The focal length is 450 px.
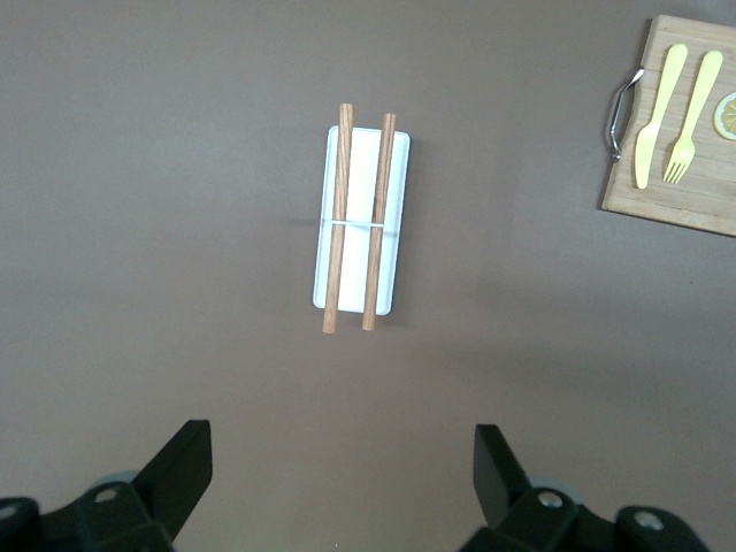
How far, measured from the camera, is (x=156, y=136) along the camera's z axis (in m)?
0.591

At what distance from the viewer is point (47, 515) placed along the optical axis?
10.5cm

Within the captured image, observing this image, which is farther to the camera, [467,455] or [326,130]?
[467,455]

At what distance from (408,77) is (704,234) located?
1.440ft

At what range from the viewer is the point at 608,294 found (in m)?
0.597

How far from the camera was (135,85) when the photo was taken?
58.3cm

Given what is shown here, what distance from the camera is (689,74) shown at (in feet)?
1.780

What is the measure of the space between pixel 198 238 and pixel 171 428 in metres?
0.280

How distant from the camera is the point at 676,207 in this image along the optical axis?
1.858 feet

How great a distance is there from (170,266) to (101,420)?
0.837ft

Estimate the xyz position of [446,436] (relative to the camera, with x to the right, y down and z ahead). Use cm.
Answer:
(10.7, 22.1, 63.1)

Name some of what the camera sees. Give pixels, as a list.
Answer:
- white tray [359,220]

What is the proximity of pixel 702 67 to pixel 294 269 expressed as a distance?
568mm

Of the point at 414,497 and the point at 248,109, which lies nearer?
the point at 248,109

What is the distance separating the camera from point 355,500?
649 millimetres

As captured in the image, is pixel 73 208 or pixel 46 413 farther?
pixel 46 413

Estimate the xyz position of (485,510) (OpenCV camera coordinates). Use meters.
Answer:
(0.034, 0.069, 0.133)

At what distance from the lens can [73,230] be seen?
0.611 metres
